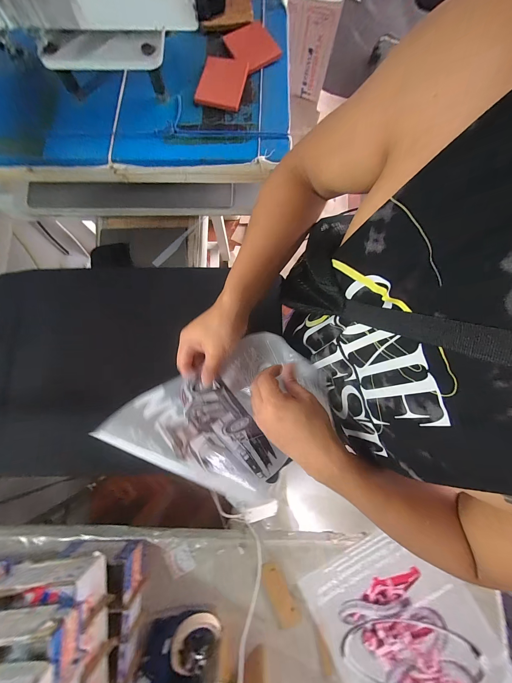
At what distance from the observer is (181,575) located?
1.841 feet

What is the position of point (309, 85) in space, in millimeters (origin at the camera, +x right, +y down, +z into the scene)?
(276, -1314, 1328)

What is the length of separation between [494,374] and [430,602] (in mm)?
697

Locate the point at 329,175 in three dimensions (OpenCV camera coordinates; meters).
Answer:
(0.083, -0.187, 0.291)

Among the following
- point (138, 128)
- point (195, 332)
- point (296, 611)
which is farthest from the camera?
point (296, 611)

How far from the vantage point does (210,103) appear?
18.08 inches

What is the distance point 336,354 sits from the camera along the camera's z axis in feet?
0.984

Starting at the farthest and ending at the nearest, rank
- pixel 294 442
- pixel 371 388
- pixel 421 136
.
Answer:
pixel 294 442, pixel 371 388, pixel 421 136

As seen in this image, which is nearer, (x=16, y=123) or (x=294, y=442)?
(x=294, y=442)

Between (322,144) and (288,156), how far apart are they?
0.158ft

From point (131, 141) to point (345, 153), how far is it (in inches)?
15.57

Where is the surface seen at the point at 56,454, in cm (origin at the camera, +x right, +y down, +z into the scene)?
(-43.7, 24.7, 56.5)

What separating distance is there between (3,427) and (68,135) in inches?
22.12

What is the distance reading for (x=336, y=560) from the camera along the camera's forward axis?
572 mm

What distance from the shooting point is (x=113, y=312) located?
1.898ft

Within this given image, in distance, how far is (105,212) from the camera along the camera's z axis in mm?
602

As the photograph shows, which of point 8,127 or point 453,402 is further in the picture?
point 8,127

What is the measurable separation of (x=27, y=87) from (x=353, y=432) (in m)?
0.795

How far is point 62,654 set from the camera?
14.46 inches

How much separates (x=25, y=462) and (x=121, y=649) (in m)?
0.403

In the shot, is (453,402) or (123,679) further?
(123,679)

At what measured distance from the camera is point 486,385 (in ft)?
0.556

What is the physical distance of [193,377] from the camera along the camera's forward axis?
0.370m
